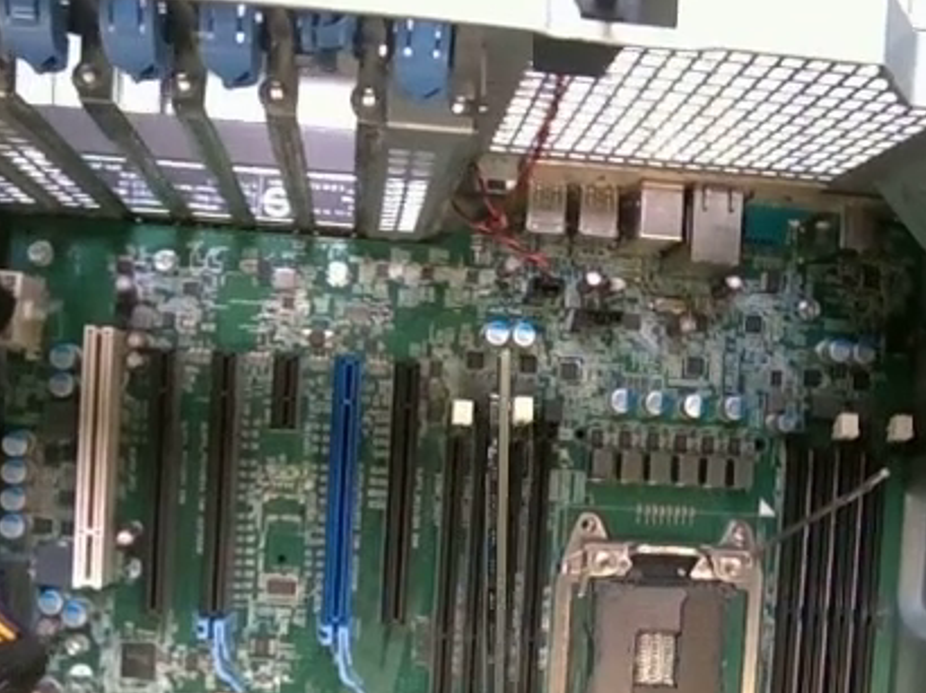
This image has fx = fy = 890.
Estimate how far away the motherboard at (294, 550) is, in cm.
31.4
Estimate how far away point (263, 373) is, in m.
0.307
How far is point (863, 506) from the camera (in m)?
0.323
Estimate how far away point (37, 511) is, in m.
0.301
